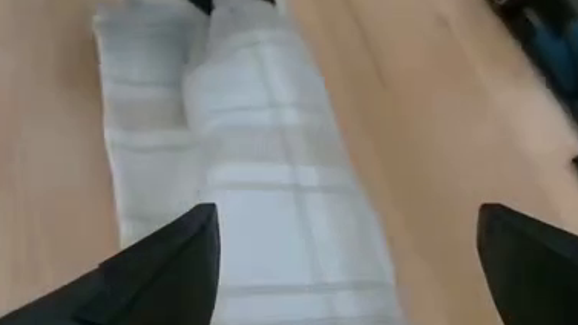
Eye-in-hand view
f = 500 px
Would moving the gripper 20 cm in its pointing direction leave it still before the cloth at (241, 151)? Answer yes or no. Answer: No.
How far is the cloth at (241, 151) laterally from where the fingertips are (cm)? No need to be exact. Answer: left: 4
